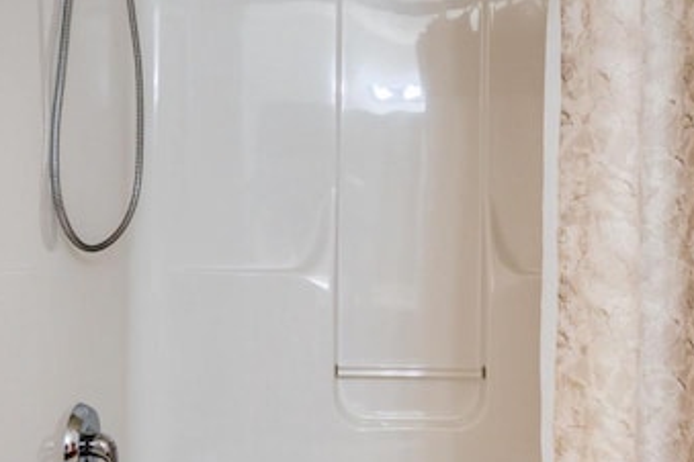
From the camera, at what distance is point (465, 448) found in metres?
1.69

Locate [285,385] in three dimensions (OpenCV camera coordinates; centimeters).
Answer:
(-14, 36, 169)

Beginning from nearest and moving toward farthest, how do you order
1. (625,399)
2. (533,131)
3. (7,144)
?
1. (625,399)
2. (7,144)
3. (533,131)

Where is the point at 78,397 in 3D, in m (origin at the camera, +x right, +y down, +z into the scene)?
(-0.51, 0.31, 1.37)

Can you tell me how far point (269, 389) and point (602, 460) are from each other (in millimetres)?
991

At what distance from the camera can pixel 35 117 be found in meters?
1.12

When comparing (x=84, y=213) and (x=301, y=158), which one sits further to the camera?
(x=301, y=158)

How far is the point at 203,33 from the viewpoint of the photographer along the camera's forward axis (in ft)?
5.43

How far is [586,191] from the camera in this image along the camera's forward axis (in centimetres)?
83

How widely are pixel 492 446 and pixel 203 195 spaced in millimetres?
891

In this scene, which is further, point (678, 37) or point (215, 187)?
point (215, 187)

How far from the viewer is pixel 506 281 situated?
1662 mm

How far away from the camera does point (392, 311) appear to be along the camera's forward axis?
1680 mm

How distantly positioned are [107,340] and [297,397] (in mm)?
451

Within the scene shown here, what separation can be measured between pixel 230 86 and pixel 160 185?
11.1 inches

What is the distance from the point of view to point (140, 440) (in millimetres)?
1685

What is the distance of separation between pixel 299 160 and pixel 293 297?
32cm

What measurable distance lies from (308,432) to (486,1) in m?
1.08

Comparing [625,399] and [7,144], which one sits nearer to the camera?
[625,399]

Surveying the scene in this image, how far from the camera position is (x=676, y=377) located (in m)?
0.87

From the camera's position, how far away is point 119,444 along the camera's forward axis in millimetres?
1649

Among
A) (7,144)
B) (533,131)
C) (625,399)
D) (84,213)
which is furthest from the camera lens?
(533,131)

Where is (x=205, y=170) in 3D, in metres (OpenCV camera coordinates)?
(-0.33, -0.14, 1.68)
